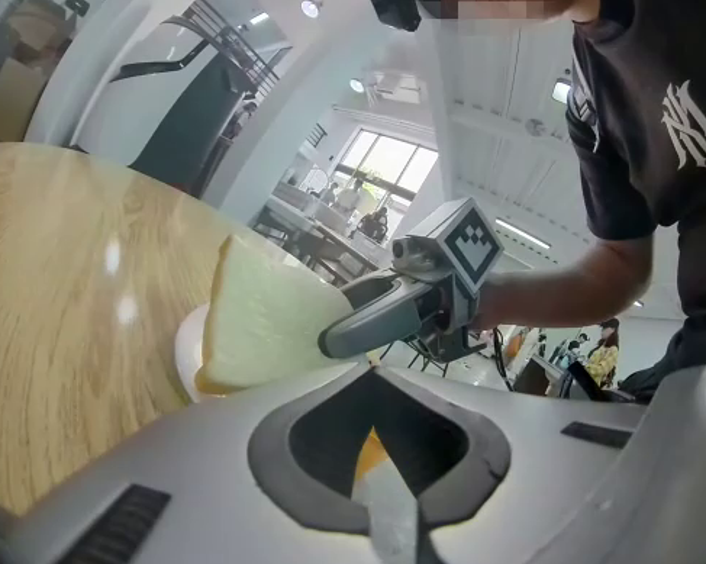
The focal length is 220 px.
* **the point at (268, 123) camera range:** 75.0 cm.
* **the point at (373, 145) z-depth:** 474.2 cm.
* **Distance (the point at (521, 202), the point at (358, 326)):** 395.8 cm.
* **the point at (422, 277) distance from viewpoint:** 18.1 cm.
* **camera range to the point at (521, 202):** 277.9 cm.
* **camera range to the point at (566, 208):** 212.6 cm.
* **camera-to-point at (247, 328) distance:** 16.2 cm.
